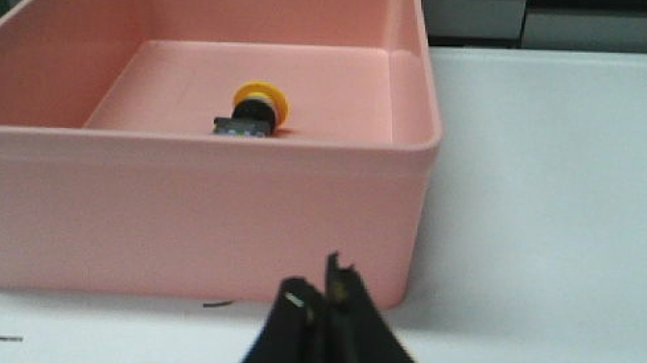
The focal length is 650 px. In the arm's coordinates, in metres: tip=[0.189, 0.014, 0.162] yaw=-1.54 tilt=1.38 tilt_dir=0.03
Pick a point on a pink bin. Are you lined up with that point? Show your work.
Pink bin: pixel (66, 152)
Spot straight below the gripper: below the image
Error right in the image ≈ -0.107 m
Error up in the image ≈ 0.148 m
Image right, in the arm's axes = (cos(yaw), sin(yaw)) = (cos(-1.54), sin(-1.54)) = (0.031, -1.000)
Image up, in the arm's axes = (-sin(yaw), cos(yaw)) = (1.000, 0.031)
Move = error right · image right + error up · image up = -0.107 · (0.031, -1.000) + 0.148 · (1.000, 0.031) = (0.145, 0.112) m
New position = tip + move = (0.189, 0.014) + (0.145, 0.112) = (0.334, 0.126) m
Distance to move = √(0.145² + 0.112²) = 0.183 m
Lined up (within 0.02 m)? 0.183 ≥ 0.02, so no
